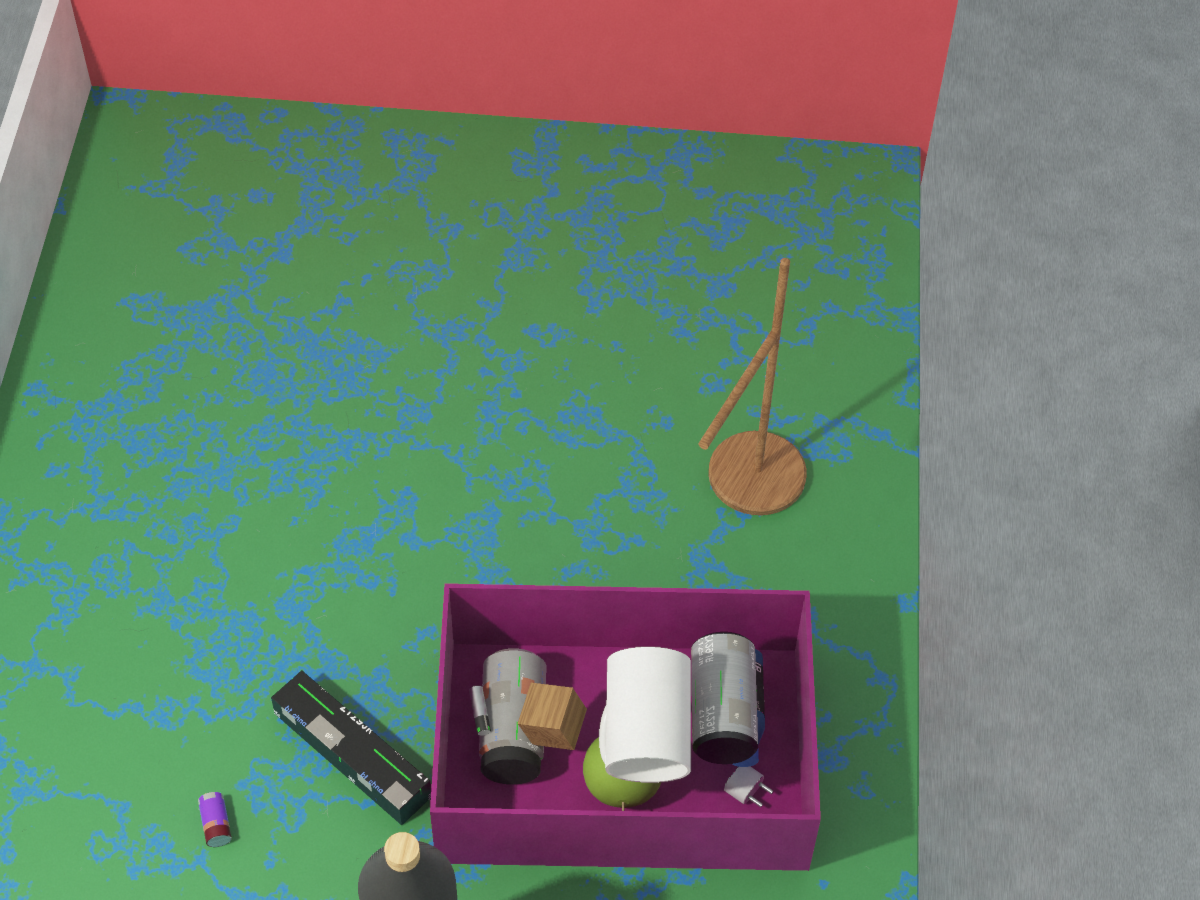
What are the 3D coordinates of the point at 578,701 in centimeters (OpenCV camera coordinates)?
(-2.2, 25.5, 222.0)

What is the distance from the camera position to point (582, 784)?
227.6 cm

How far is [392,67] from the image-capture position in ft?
9.07

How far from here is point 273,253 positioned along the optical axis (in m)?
2.68

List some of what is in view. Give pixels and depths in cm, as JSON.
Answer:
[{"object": "can", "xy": [724, 698], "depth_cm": 219.8}, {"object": "box", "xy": [352, 747], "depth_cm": 225.6}]

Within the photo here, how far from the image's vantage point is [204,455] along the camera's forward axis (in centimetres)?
250.9

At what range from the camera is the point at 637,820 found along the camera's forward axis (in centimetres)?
213.6

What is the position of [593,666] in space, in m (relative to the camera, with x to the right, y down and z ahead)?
(-0.007, 0.233, 2.356)

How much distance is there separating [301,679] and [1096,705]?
1.35 m

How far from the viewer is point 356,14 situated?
2694 mm

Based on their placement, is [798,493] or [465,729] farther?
[798,493]

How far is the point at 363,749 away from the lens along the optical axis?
2255mm

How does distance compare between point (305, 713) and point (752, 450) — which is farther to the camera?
point (752, 450)

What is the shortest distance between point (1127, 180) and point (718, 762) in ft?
6.18

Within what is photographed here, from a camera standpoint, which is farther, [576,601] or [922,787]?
[922,787]

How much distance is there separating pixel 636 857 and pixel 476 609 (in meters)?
0.31

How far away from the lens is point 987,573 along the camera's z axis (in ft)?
10.79

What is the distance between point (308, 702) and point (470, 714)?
17.2cm
